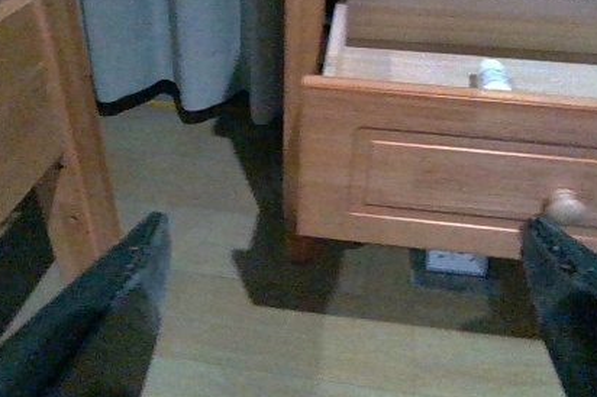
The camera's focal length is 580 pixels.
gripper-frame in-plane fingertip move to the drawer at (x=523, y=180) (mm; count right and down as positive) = (153, 170)
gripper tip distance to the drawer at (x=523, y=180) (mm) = 336
